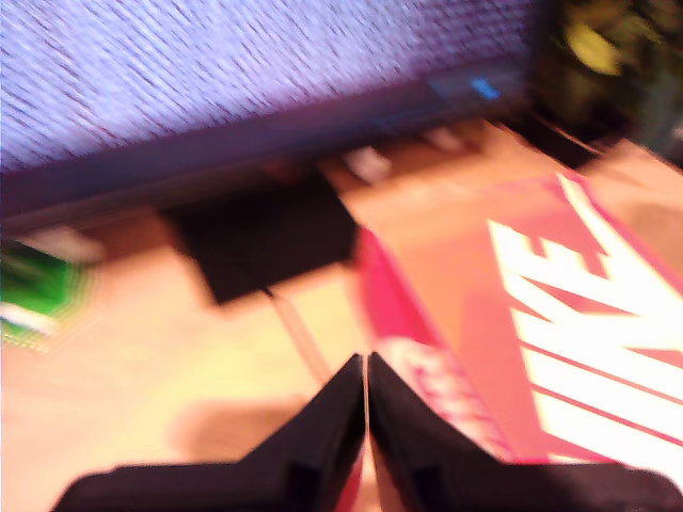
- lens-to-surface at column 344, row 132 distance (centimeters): 40.9
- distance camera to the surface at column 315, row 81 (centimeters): 37.0
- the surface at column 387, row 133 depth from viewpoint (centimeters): 42.9
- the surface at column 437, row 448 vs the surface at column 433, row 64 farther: surface at column 433, row 64
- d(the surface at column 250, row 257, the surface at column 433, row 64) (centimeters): 23.5
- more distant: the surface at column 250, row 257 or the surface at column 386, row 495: surface at column 250, row 257
